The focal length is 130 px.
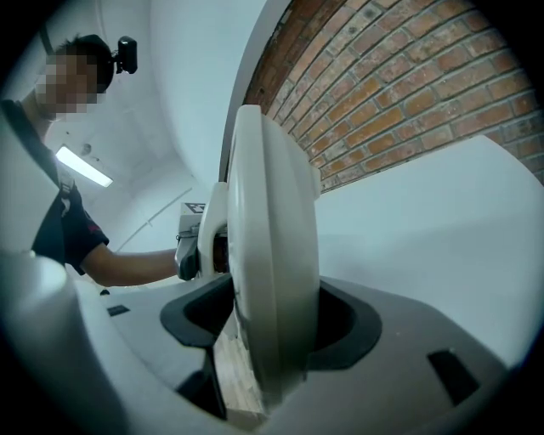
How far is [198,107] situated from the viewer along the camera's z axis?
717 mm

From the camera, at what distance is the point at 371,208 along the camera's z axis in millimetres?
317

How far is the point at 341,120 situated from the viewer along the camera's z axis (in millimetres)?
384

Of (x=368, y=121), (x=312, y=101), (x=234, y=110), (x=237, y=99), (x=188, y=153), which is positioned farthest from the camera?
(x=188, y=153)

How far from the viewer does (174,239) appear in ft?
7.919

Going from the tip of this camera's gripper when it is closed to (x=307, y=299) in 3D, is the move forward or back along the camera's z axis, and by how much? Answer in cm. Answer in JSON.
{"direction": "back", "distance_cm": 2.9}

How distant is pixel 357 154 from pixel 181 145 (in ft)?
8.234

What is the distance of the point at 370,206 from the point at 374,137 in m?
0.255

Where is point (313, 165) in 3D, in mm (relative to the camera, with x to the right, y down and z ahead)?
(219, -250, 619)

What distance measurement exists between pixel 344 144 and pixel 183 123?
1655 mm

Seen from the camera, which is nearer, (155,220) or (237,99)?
(237,99)

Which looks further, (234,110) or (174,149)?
(174,149)

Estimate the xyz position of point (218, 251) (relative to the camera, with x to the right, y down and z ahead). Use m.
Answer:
(-0.093, 0.066, 0.213)

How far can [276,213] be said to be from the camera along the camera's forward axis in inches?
3.24

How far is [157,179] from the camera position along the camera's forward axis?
240.8 centimetres

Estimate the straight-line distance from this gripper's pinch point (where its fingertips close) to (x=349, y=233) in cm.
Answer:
32.0

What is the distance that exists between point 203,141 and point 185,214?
1201mm

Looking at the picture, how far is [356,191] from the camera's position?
17.32 inches

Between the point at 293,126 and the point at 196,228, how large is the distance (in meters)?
0.612

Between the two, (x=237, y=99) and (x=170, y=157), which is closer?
(x=237, y=99)

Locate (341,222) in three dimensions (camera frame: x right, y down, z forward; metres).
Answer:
(0.231, 0.027, 0.388)

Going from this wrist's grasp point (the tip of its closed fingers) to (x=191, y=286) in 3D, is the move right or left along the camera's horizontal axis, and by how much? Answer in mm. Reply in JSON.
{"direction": "left", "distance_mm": 47}

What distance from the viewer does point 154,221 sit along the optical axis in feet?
7.466

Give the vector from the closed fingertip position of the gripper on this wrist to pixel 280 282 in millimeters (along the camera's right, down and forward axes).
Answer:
(14, -9, -30)

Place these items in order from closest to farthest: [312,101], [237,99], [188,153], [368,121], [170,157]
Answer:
[368,121]
[312,101]
[237,99]
[188,153]
[170,157]

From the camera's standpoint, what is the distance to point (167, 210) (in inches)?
96.03

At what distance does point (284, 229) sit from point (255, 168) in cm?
4.4
